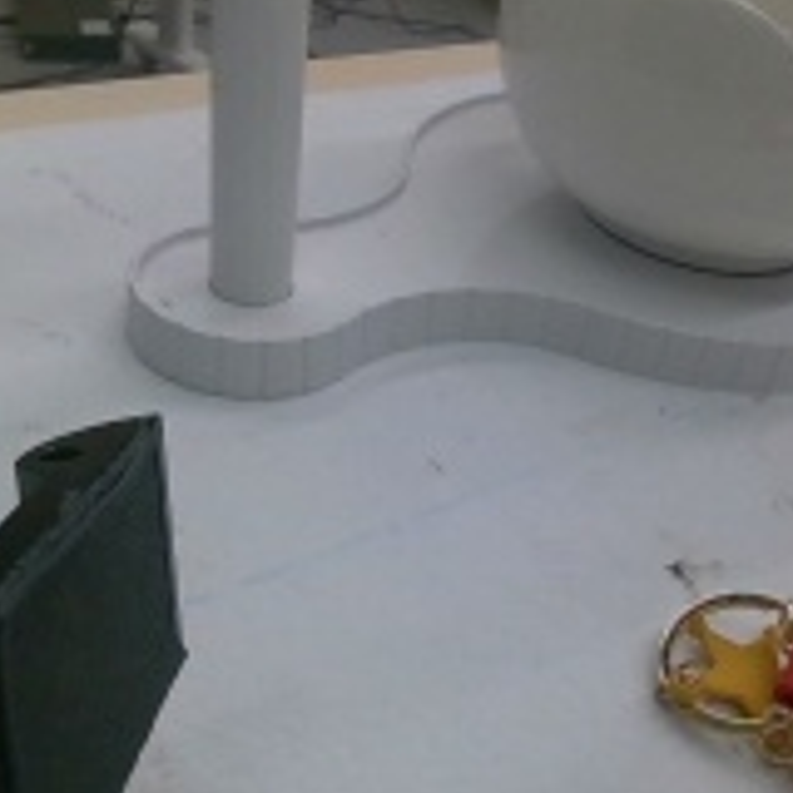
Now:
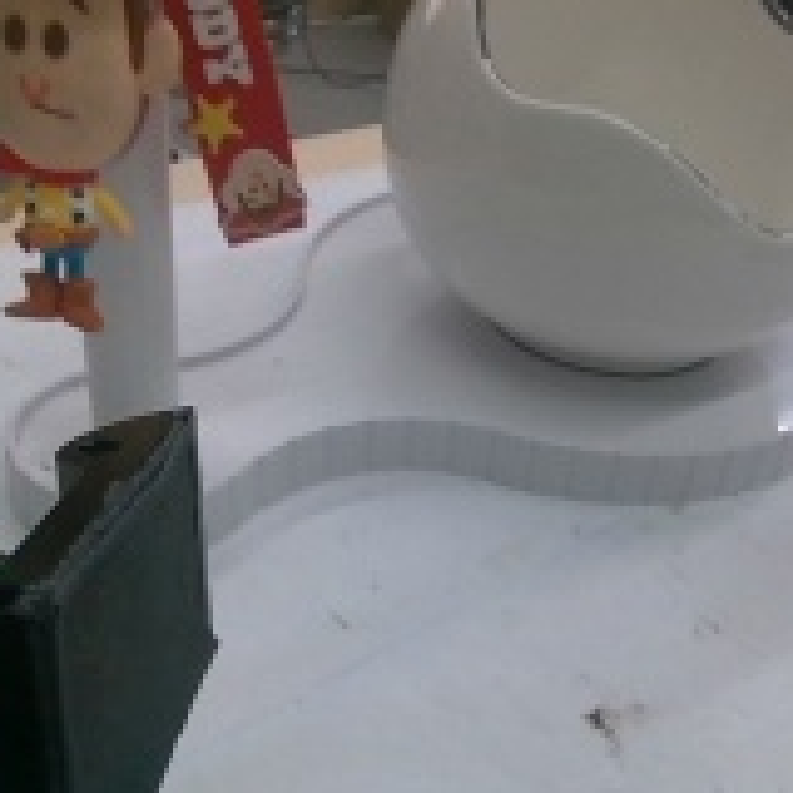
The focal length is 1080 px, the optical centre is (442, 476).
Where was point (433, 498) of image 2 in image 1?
[526, 369]
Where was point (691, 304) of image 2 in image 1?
out of view
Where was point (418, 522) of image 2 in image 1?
[512, 389]
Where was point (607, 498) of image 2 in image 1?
[693, 383]
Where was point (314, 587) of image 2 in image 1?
[412, 435]
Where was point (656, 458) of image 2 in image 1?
[745, 347]
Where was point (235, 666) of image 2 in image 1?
[337, 495]
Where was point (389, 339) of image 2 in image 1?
[489, 222]
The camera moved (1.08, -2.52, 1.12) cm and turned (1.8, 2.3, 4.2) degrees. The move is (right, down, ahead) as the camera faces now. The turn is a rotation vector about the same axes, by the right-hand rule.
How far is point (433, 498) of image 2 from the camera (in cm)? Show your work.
Same point in image 1: (526, 369)
Lens distortion: small
Without the rotation = (526, 369) rotated by (-1.8, -2.3, -4.2) degrees = (476, 399)
Disparity in y = 399 − 498 = -99 px
Pixels from centre = 399 − 476 = -77 px
Depth = (focal length × move down − pixels from centre × move ahead) ÷ disparity = (1080 × (-2.52) − (-77) × 1.12) ÷ (-99) = (-2721.6 − (-86.24)) ÷ (-99) = -2635.36 ÷ (-99) = 26.6 cm
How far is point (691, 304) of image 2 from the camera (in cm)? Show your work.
Same point in image 1: out of view, so can't triangulate
Estimated depth ≈ 25.9 cm
